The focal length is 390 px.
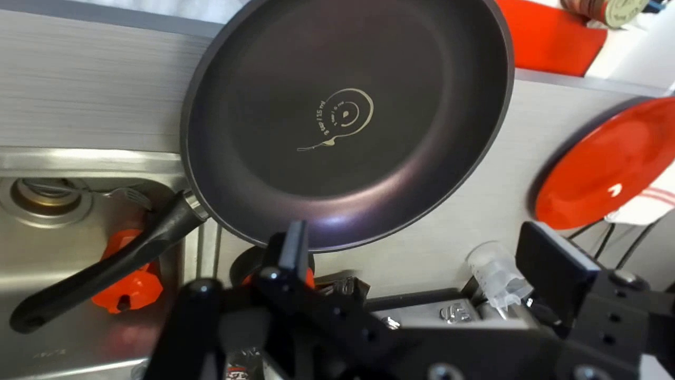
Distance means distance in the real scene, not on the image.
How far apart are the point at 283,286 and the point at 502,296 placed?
23.60 inches

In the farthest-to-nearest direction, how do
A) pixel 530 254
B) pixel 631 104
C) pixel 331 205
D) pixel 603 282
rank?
1. pixel 631 104
2. pixel 331 205
3. pixel 530 254
4. pixel 603 282

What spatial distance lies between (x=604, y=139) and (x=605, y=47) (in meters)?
0.218

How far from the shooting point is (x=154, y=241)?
0.343m

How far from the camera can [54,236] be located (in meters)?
0.610

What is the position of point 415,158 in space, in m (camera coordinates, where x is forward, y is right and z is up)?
(0.469, 0.095, 0.039)

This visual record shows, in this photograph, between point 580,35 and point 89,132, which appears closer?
point 89,132

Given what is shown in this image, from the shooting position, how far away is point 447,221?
58.3cm

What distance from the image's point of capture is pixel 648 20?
0.627 metres

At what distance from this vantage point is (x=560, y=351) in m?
0.079

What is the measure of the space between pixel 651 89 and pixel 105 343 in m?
0.876

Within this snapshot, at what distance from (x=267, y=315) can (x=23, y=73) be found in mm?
301

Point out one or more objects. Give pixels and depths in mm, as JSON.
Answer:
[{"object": "pan", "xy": [343, 68], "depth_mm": 362}]

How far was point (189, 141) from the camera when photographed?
1.014 feet

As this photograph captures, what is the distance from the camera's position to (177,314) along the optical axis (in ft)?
0.324

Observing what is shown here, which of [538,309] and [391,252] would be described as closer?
[391,252]

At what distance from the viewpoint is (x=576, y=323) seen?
9.0 centimetres

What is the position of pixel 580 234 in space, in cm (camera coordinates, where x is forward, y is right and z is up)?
(75.4, 47.6, -8.6)
